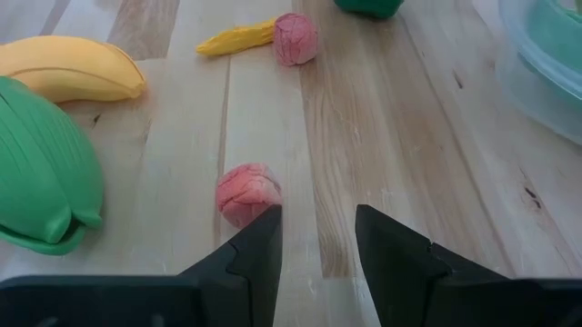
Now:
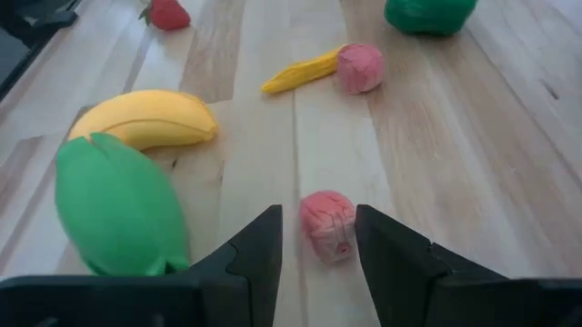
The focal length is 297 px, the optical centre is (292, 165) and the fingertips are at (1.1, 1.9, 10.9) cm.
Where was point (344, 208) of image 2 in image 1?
[266, 178]
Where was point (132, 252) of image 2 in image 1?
[34, 203]
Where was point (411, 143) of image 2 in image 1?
[335, 116]
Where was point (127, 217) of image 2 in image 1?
[30, 168]
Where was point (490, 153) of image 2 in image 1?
[401, 131]
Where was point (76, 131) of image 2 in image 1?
out of view
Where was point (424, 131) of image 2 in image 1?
[348, 106]
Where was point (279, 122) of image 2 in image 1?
[212, 86]
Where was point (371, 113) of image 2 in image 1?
[302, 85]
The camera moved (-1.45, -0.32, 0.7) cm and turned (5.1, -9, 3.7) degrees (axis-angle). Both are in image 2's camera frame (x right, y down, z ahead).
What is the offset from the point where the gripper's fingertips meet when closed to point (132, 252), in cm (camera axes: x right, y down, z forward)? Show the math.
Match in image 1: (34, 203)
Lens distortion: small
Without the rotation = (34, 203) rotated by (-5.1, 9, -3.7) degrees = (107, 238)
Parallax in x = 107 - 132 = -25 px
Pixels from centre = 107 - 292 = -185 px
Depth = (focal length * move right - pixels from centre * move ahead) / parallax = (297 * (-1.45) - (-185) * 0.7) / (-25) = (-430.65 - (-129.5)) / (-25) = -301.15 / (-25) = 12.0 cm
Right of the camera = (x - centre x) * depth / focal length = (132 - 292) * 12.0 / 297 = -6.5 cm
Down from the camera = (y - centre y) * depth / focal length = (252 - 165) * 12.0 / 297 = 3.5 cm
From the fingertips = (right, down, depth) - fingertips = (-6.5, 3.5, 12.0) - (1.1, 1.9, 10.9) = (-7.6, 1.6, 1.1) cm
Would closing now pinch that exact spot? no
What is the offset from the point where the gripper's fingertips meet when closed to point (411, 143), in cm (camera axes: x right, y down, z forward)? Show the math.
Match in image 1: (335, 116)
Lens distortion: small
Without the rotation = (335, 116) rotated by (-5.1, 9, -3.7) degrees = (381, 137)
Parallax in x = 381 - 411 = -30 px
Pixels from centre = 381 - 292 = 89 px
Depth = (focal length * move right - pixels from centre * move ahead) / parallax = (297 * (-1.45) - 89 * 0.7) / (-30) = (-430.65 - 62.3) / (-30) = -492.95 / (-30) = 16.4 cm
Right of the camera = (x - centre x) * depth / focal length = (411 - 292) * 16.4 / 297 = 6.6 cm
Down from the camera = (y - centre y) * depth / focal length = (143 - 165) * 16.4 / 297 = -1.2 cm
From the fingertips = (right, down, depth) - fingertips = (6.6, -1.2, 16.4) - (1.1, 1.9, 10.9) = (5.5, -3.1, 5.5) cm
Would closing now pinch that exact spot? no
